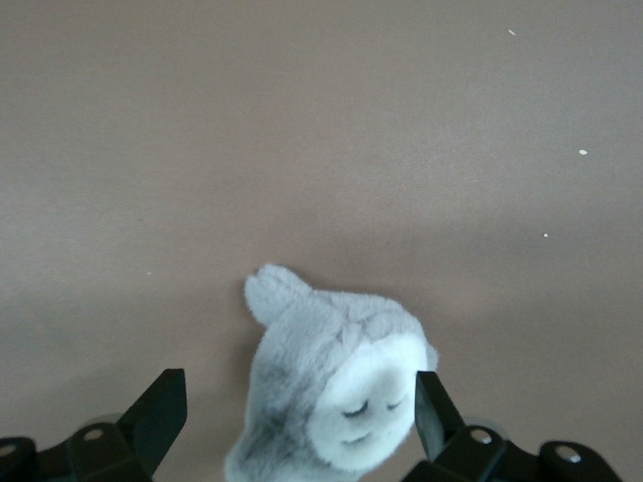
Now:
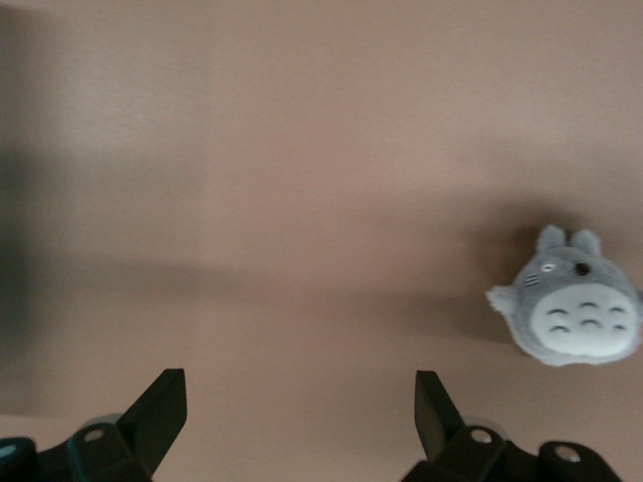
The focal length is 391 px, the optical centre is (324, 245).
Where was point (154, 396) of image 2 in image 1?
on the gripper
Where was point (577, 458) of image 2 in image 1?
on the gripper
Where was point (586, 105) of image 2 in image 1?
[261, 25]
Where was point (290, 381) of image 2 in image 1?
out of view
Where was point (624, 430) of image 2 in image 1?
out of view
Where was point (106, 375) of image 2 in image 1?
out of view
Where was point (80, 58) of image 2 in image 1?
out of view
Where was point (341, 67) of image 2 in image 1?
out of view
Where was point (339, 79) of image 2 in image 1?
out of view
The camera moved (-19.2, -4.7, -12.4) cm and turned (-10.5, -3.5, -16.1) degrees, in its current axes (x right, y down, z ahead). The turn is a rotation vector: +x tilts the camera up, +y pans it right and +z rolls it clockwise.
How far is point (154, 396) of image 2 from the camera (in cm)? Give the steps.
Same point in image 1: it moves with the camera, so can't triangulate
Estimated depth ~ 12.7 cm
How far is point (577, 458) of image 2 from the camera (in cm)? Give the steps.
Same point in image 1: it moves with the camera, so can't triangulate
Estimated depth ~ 9.2 cm
